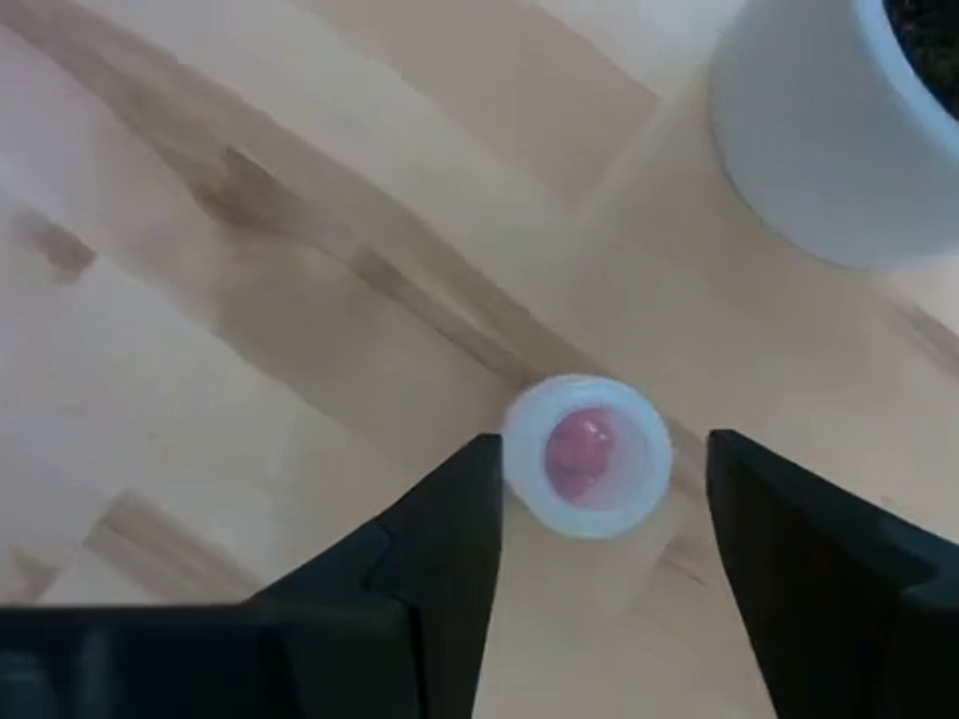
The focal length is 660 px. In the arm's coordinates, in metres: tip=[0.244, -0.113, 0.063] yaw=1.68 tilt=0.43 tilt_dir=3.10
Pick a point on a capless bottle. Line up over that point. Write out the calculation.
Capless bottle: pixel (586, 456)
Spot straight below the gripper: (599, 451)
Error right in the image ~ -0.003 m
Error up in the image ~ -0.001 m
Image right, in the arm's axes = (cos(yaw), sin(yaw)) = (cos(1.68), sin(1.68)) = (-0.109, 0.994)
Image up, in the arm's axes = (-sin(yaw), cos(yaw)) = (-0.994, -0.109)
Move = error right * image right + error up * image up = -0.003 * (-0.109, 0.994) + (-0.001) * (-0.994, -0.109) = (0.001, -0.003) m
Target = tip + move = (0.244, -0.113) + (0.001, -0.003) = (0.245, -0.116) m
Distance to move = sqrt(0.001**2 + (-0.003)**2) = 0.003 m
Lined up already (within 0.02 m)? 0.003 < 0.02, so yes
